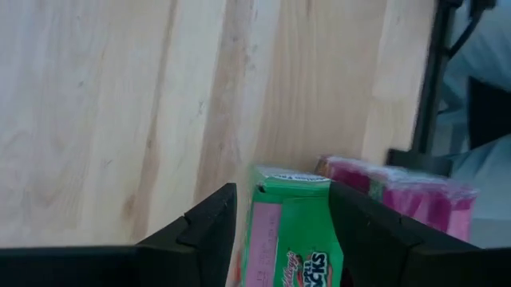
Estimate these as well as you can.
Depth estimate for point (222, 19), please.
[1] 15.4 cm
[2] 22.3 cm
2
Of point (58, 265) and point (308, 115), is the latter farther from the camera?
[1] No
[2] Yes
2
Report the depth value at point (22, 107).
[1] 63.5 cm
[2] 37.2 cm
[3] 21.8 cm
3
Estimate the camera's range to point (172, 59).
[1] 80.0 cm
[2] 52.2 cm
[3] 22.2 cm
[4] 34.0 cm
3
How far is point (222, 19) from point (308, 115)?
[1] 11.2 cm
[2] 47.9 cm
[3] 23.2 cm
1
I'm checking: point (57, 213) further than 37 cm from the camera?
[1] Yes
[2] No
2
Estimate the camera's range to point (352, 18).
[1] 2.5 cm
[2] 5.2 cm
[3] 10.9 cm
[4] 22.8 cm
4
